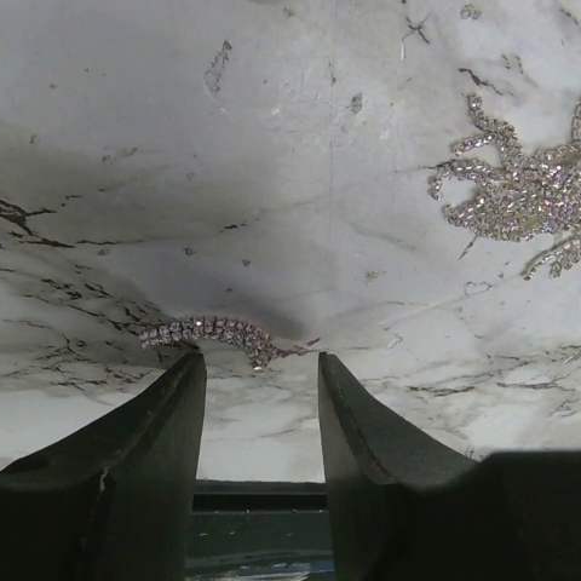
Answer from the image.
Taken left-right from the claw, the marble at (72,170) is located 0.035 m left.
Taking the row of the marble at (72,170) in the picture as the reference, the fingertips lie below it.
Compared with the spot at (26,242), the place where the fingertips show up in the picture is lower.
